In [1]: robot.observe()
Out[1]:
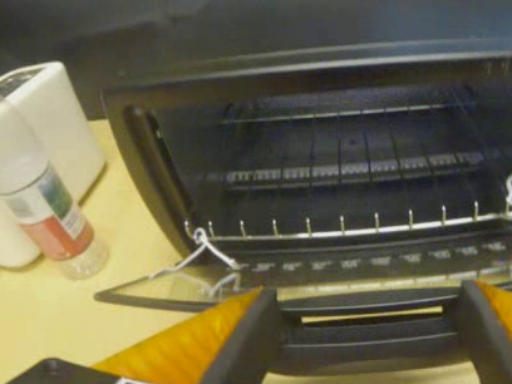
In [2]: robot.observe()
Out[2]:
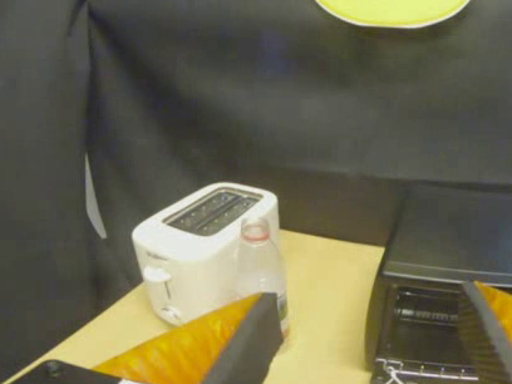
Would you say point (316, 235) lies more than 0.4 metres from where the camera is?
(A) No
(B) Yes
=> B
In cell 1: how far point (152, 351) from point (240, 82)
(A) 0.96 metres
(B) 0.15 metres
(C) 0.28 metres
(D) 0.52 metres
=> B
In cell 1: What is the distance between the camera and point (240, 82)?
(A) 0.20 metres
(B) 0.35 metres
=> A
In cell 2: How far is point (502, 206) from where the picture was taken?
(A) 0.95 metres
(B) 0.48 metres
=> B
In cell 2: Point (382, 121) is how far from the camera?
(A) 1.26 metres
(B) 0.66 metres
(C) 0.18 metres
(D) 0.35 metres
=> B
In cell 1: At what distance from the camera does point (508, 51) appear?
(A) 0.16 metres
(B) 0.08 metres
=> A
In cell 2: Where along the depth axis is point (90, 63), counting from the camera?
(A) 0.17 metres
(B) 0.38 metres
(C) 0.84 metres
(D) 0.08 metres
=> C
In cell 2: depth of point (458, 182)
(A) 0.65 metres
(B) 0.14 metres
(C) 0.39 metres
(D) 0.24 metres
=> A
